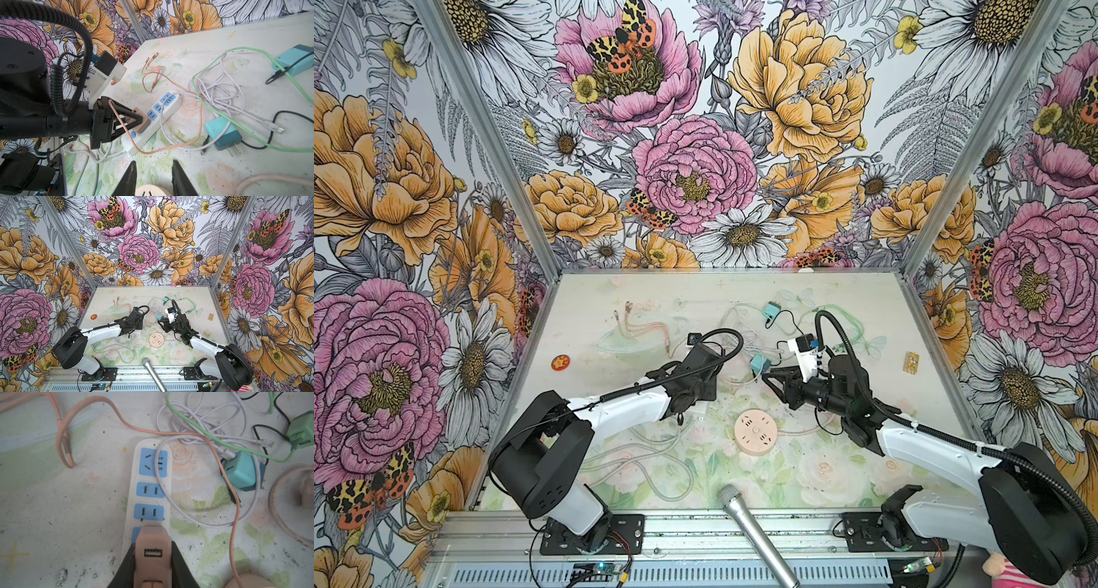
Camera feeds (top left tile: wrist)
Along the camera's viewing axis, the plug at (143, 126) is 25.9 centimetres out.
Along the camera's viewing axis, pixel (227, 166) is 18.0 centimetres out.
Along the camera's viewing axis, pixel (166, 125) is 28.2 centimetres out.
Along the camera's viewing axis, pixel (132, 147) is 25.8 centimetres out.
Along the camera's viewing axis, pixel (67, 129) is 16.8 centimetres out.
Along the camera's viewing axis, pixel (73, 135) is 18.6 centimetres out.
